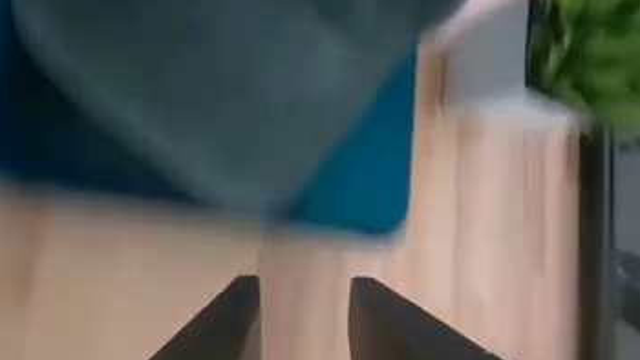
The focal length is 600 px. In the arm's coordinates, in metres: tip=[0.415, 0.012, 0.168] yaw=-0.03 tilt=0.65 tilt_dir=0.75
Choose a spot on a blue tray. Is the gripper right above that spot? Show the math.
Blue tray: at (42, 148)
Spot straight below the gripper: (91, 269)
Offset right in the picture ≈ -0.023 m
Offset up in the picture ≈ 0.052 m
Picture right, in the arm's axes = (cos(yaw), sin(yaw)) = (cos(-0.03), sin(-0.03)) = (1.000, -0.030)
Picture up, in the arm's axes = (-sin(yaw), cos(yaw)) = (0.030, 1.000)
Move = offset right · picture right + offset up · picture up = -0.023 · (1.000, -0.030) + 0.052 · (0.030, 1.000) = (-0.021, 0.053) m
Target = tip + move = (0.415, 0.012) + (-0.021, 0.053) = (0.394, 0.065) m
Distance to move = √((-0.021)² + 0.053²) = 0.057 m
Lined up (within 0.02 m)? 0.057 ≥ 0.02, so no
